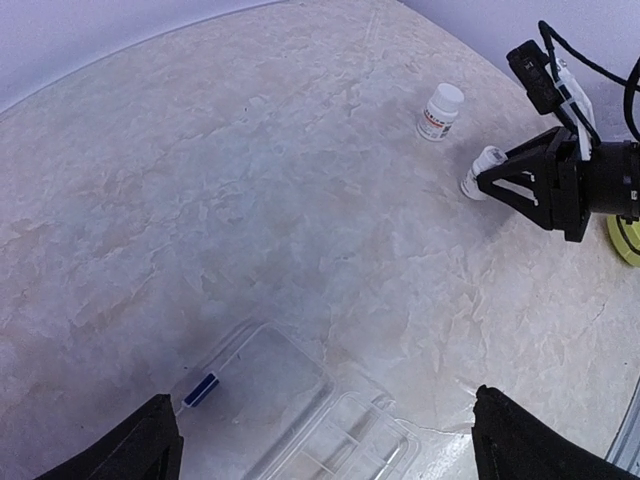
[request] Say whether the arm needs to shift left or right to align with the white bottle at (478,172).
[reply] Right
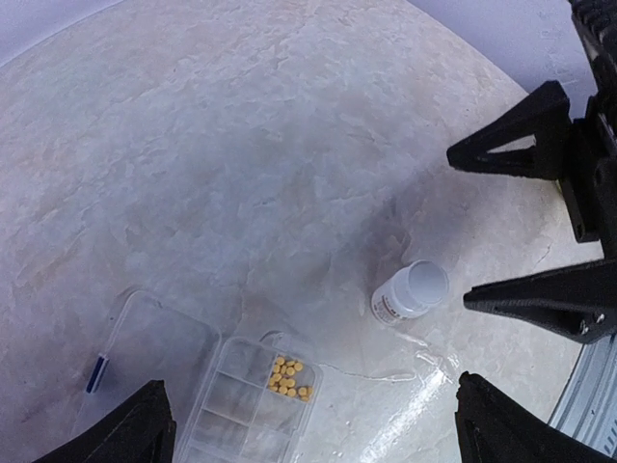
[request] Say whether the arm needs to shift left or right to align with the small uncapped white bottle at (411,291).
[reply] Right
